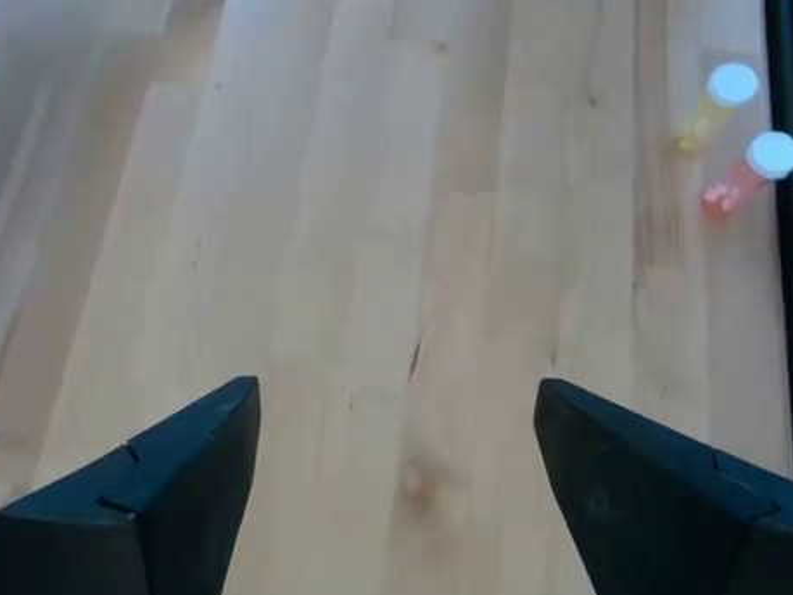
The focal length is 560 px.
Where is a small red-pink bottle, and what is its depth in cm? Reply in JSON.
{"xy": [771, 161], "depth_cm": 32.8}
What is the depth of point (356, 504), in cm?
34.8
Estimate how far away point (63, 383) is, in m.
0.387
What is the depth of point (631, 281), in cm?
37.5
